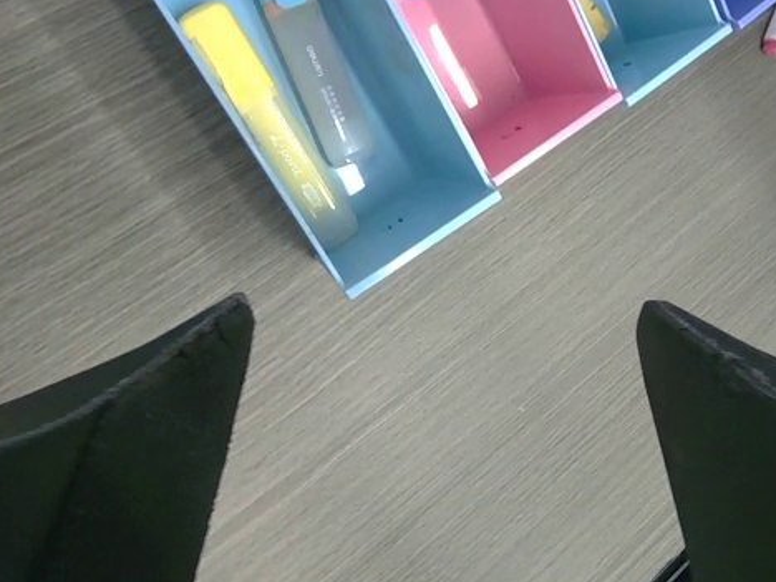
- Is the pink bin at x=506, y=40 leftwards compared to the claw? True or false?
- False
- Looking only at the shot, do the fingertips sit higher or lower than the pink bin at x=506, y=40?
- Lower
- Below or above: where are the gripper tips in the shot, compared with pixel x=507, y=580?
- Above
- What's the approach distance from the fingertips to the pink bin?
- 208 mm
